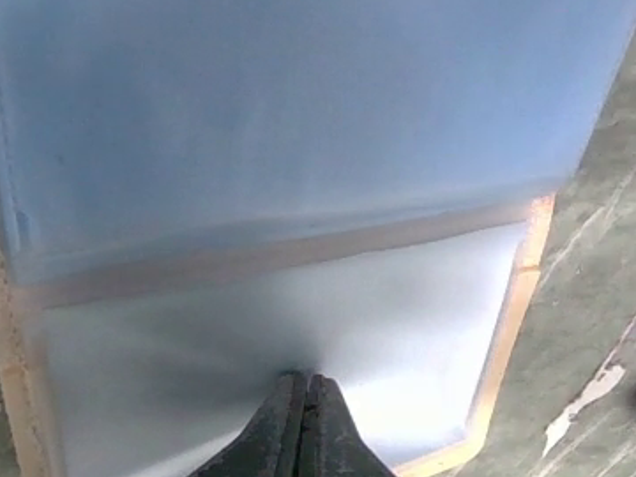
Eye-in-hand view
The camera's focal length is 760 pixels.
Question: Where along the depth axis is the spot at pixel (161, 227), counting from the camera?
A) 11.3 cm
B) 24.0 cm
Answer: A

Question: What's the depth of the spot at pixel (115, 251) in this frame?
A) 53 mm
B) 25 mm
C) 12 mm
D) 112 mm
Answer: D

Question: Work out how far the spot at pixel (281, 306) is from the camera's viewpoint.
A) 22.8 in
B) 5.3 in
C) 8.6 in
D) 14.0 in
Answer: B

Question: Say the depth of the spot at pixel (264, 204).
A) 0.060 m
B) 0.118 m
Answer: B

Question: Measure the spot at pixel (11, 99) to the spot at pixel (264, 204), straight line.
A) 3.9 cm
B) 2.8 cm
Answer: A

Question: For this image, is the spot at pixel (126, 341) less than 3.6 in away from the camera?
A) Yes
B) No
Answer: B

